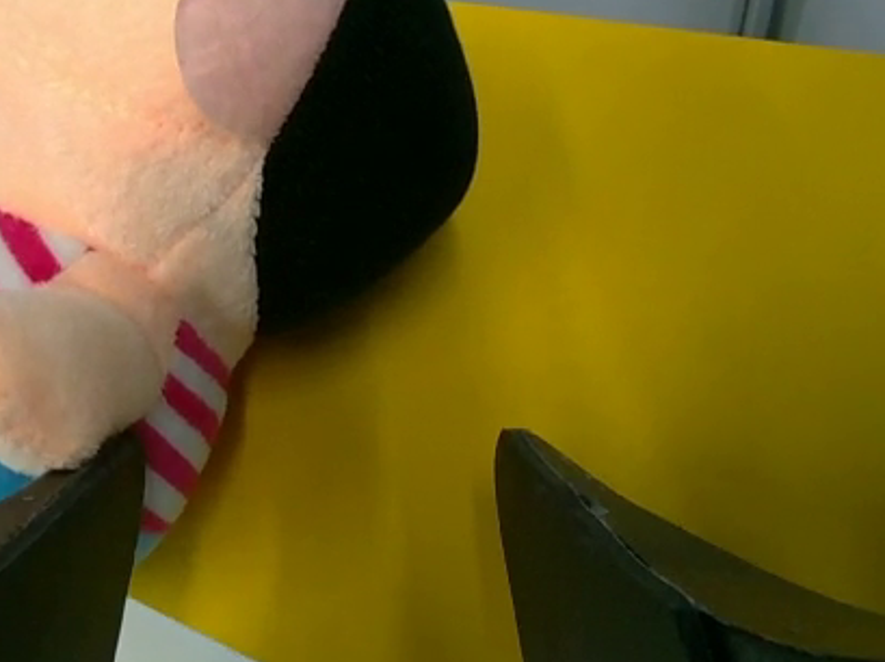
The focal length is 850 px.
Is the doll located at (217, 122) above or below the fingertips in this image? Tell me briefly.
In the image, the doll located at (217, 122) is above the fingertips.

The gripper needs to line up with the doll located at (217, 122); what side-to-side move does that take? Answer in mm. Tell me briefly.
Approximately 17 mm left.

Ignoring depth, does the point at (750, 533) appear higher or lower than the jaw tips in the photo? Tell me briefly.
In the photo, the point at (750, 533) appears lower than the jaw tips.

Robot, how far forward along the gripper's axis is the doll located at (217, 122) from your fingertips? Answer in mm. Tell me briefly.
Approximately 38 mm.

